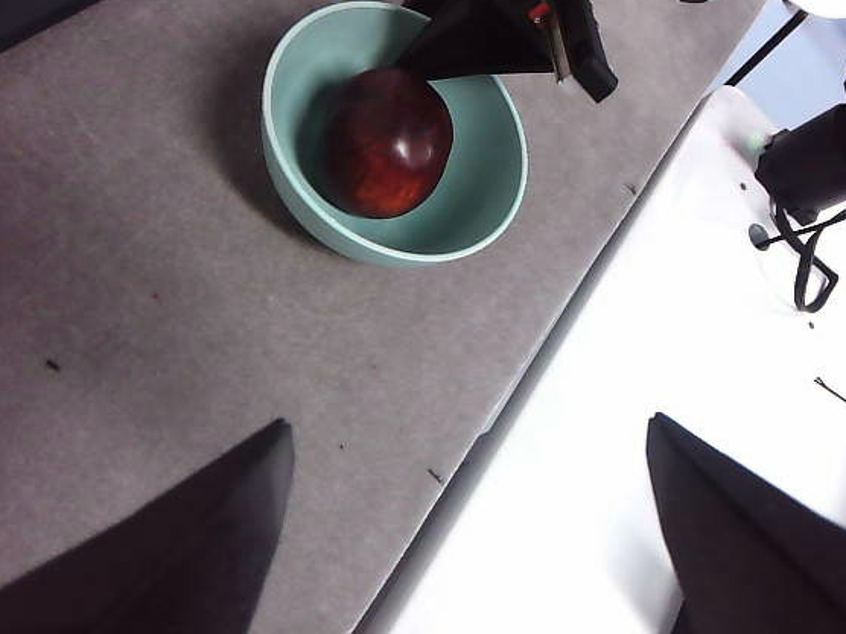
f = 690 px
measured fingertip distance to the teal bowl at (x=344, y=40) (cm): 24.4
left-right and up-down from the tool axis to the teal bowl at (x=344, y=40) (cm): left 6.0, up 5.9
